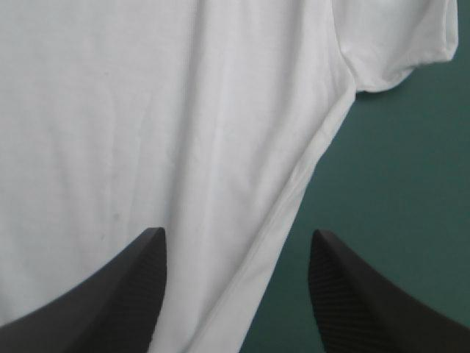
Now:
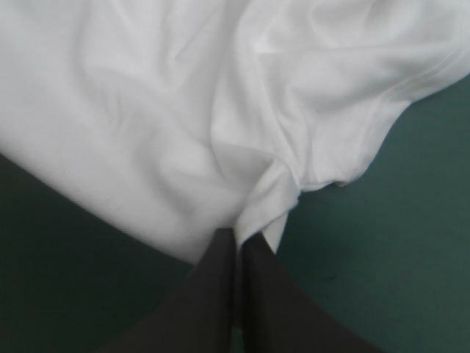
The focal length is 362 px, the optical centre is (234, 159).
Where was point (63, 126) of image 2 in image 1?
out of view
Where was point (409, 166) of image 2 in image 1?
out of view
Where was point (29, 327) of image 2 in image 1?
out of view
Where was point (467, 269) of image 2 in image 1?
out of view
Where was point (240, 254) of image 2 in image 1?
on the gripper
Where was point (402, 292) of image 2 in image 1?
out of view
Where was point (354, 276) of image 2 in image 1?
out of view
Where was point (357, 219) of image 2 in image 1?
out of view
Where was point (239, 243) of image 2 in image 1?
on the gripper
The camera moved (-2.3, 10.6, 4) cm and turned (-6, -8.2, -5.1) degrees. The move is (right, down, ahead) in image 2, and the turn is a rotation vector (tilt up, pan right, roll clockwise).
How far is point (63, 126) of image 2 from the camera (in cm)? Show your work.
Same point in image 1: out of view, so can't triangulate
Estimated depth ≈ 18.3 cm
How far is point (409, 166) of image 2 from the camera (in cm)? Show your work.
Same point in image 1: out of view, so can't triangulate
Estimated depth ≈ 19.3 cm
